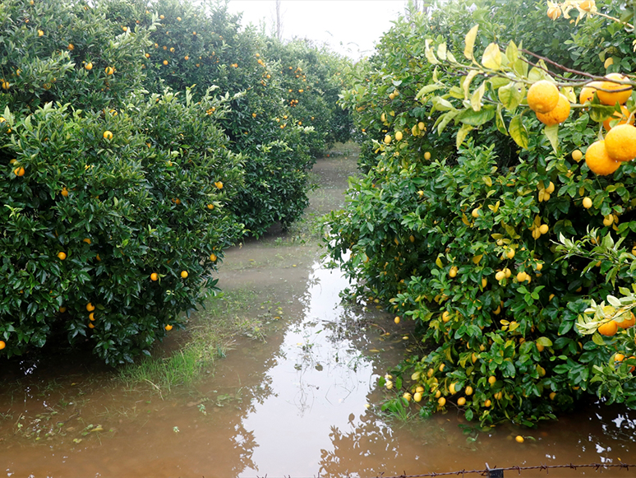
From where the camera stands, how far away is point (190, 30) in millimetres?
7062

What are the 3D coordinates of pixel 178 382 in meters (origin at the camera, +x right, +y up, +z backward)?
(-1.11, -1.15, -3.85)

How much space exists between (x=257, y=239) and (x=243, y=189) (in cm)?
153

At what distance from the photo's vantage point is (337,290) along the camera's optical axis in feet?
19.5

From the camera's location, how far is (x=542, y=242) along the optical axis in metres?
3.01

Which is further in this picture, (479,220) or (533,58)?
(533,58)

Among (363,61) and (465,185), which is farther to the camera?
(363,61)

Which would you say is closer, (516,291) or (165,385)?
(516,291)

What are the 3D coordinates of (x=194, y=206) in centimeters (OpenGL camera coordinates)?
(-106, 28, -416)

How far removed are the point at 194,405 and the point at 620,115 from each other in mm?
3269

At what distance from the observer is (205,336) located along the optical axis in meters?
4.62

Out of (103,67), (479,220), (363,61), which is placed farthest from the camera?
(363,61)

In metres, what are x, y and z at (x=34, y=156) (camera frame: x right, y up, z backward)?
(-1.80, 0.52, -3.07)

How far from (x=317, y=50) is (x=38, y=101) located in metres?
13.1

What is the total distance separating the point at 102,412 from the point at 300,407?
55.8 inches

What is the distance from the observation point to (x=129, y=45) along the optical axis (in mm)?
4359

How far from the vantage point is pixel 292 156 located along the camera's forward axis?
8.12 m

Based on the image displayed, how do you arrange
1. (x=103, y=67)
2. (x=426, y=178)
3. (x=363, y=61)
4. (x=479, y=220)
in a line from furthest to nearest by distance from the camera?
(x=363, y=61)
(x=103, y=67)
(x=426, y=178)
(x=479, y=220)

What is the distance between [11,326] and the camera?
3174 millimetres

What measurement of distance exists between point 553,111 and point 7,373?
448 centimetres

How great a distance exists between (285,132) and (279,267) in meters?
2.54

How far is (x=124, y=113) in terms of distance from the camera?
3.68m

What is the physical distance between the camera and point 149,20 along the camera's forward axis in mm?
6727
